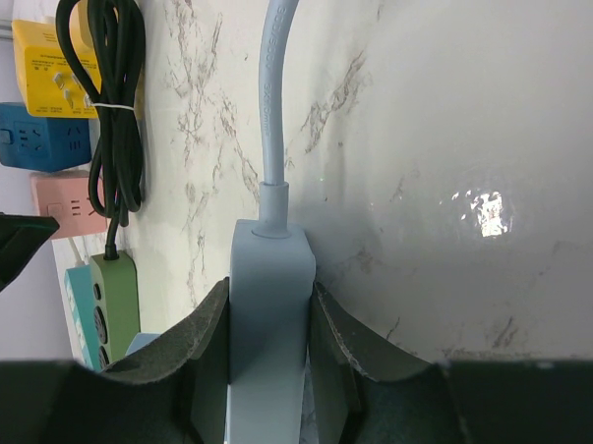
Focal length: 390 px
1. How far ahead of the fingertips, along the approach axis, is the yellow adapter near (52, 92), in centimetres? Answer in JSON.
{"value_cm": 22}
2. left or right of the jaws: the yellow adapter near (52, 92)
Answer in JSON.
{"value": "left"}
